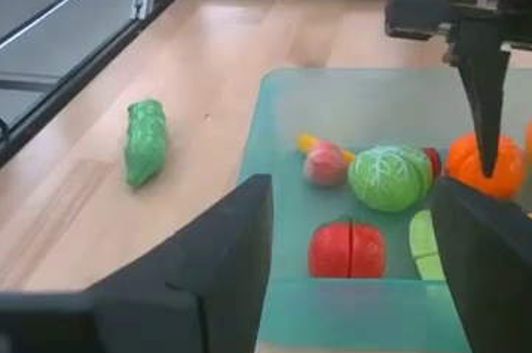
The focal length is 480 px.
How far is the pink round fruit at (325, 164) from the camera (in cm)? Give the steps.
Real size: about 3.1 cm
Edges: (325, 143), (325, 186)
Apparent size = 186 - 143 = 43 px
Distance = focal length * real size / apparent size = 480 * 3.1 / 43 = 34.6 cm
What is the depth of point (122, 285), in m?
0.061
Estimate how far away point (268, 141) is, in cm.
34.8
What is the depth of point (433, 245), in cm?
26.3
